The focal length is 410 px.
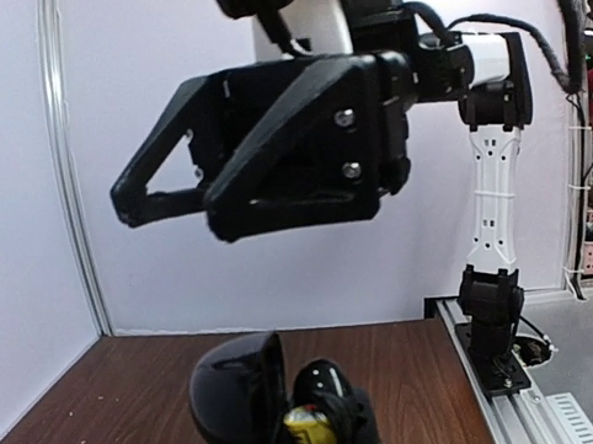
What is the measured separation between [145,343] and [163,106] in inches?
18.10

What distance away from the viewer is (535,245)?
714 mm

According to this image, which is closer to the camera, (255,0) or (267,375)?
(267,375)

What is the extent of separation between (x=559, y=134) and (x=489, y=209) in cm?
33.8

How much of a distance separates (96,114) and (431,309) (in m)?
0.779

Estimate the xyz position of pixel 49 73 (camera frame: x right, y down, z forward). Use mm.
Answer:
(-519, -321, 736)

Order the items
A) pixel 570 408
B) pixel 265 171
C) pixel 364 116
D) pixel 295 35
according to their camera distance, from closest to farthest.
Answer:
pixel 265 171 < pixel 364 116 < pixel 295 35 < pixel 570 408

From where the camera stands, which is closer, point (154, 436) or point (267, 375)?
point (267, 375)

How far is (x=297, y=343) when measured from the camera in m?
0.692

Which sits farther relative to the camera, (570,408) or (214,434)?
(570,408)

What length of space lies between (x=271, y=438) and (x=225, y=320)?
786 millimetres

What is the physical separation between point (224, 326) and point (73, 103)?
22.45 inches

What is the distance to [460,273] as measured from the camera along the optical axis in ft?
2.459

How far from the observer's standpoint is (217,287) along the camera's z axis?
81.1 centimetres

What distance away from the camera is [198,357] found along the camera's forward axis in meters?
0.685

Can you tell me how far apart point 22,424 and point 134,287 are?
1.260ft

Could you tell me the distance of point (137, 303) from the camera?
0.846m

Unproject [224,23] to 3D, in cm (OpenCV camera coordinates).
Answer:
(-13.5, -36.5, 69.9)

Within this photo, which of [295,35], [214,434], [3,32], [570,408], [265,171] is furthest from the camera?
[3,32]

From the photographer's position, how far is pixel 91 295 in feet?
2.745

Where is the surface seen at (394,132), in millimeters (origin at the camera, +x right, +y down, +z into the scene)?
(40, -38, 165)

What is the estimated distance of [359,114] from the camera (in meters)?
0.148

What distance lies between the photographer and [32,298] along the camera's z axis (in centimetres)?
66.2
